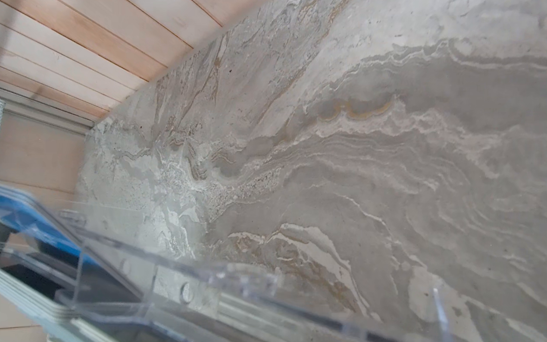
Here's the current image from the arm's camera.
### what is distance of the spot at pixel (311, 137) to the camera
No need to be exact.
~20 cm

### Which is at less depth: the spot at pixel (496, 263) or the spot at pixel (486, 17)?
the spot at pixel (496, 263)

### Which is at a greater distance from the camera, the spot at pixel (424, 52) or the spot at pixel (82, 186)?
the spot at pixel (82, 186)

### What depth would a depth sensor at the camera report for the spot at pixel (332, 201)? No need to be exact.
~17 cm

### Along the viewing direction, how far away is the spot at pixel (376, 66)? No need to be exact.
~17 cm

